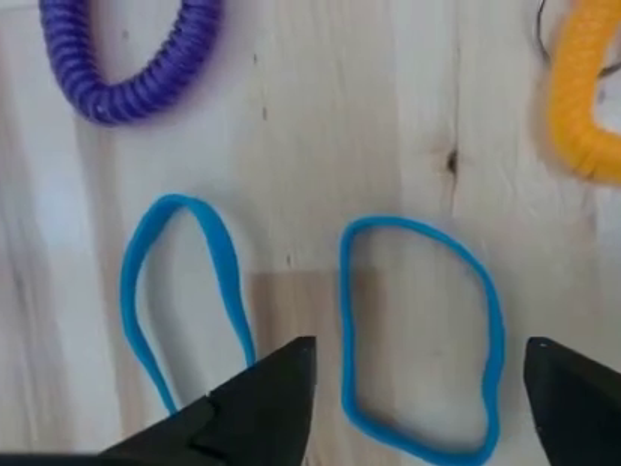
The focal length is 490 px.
1. Which way in the image would the orange coil seen at (x=612, y=158) need to slide to cover the purple coil seen at (x=125, y=102), right or left? Answer in JSON.
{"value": "left"}
2. If a left-to-right scan line sweeps across the photo, does it pass the gripper before or after the orange coil seen at (x=612, y=158)? Answer in JSON.
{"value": "before"}
3. Should someone behind the camera, looking the same way, grab the purple coil seen at (x=125, y=102) with their right or left hand to avoid reaching across their body? Answer in JSON.
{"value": "left"}
